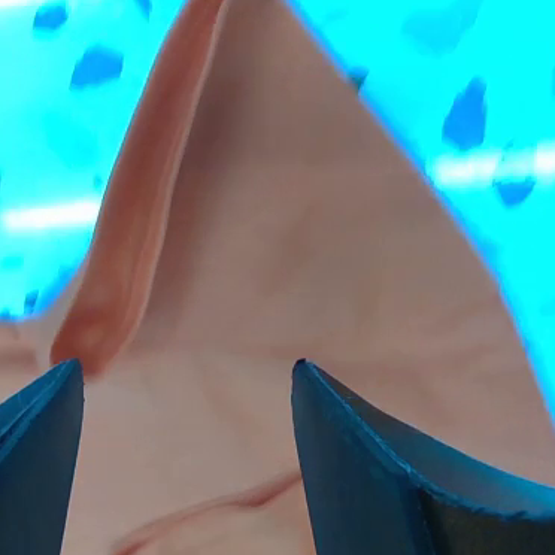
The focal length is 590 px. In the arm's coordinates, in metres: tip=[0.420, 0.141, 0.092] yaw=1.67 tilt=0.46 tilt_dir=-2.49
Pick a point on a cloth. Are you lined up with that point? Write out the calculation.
Cloth: at (270, 233)
Where the gripper would land: (239, 255)
Gap right in the picture ≈ 0.010 m
Gap up in the picture ≈ 0.010 m
Picture right, in the arm's axes = (cos(yaw), sin(yaw)) = (cos(1.67), sin(1.67)) = (-0.099, 0.995)
Picture up, in the arm's axes = (-sin(yaw), cos(yaw)) = (-0.995, -0.099)
Move = gap right × picture right + gap up × picture up = 0.010 × (-0.099, 0.995) + 0.010 × (-0.995, -0.099) = (-0.011, 0.009) m
Target = tip + move = (0.420, 0.141) + (-0.011, 0.009) = (0.409, 0.150) m
Distance to move = √((-0.011)² + 0.009²) = 0.014 m
Lined up (within 0.02 m)? 0.014 < 0.02, so yes
